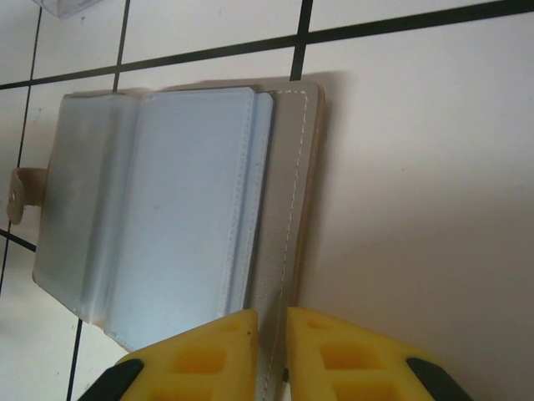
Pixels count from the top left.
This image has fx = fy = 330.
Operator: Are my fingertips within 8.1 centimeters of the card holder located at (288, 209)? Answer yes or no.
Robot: yes
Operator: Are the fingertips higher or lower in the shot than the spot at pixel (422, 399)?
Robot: higher
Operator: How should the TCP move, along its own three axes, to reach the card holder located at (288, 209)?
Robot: 0.4 centimeters to the right, 3.0 centimeters up, 1.4 centimeters forward
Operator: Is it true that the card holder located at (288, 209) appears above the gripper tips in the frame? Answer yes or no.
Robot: yes
